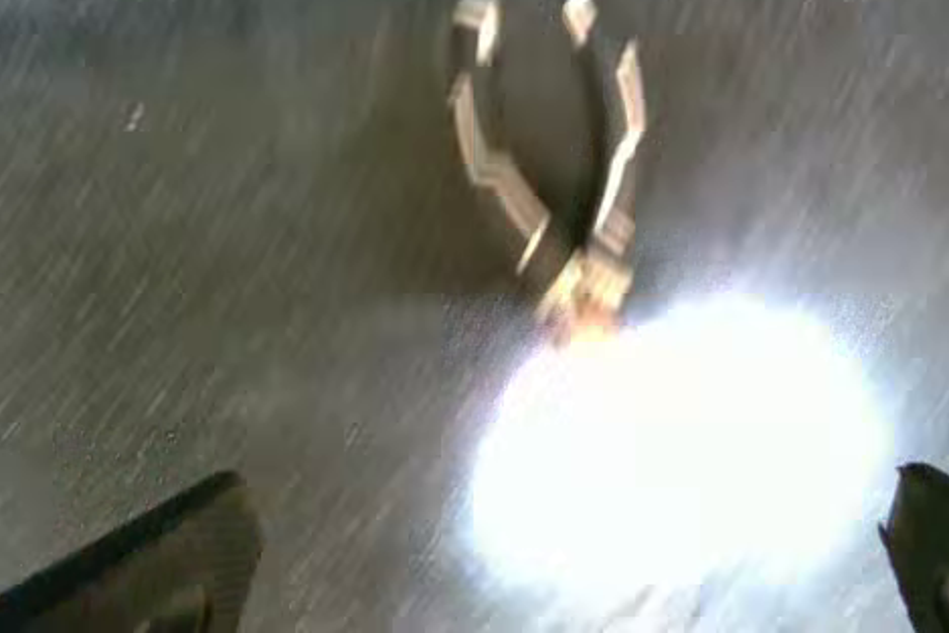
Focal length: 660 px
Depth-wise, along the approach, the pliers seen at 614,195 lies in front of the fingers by 0.13 m.
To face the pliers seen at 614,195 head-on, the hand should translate 0.01 m to the right and 0.00 m up.
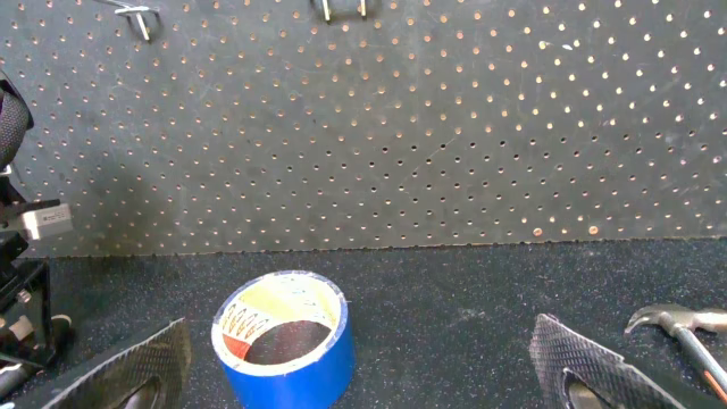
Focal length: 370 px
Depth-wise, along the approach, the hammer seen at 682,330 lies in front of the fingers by 0.11 m.
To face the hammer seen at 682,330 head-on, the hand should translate 0.21 m to the right and 0.12 m down.
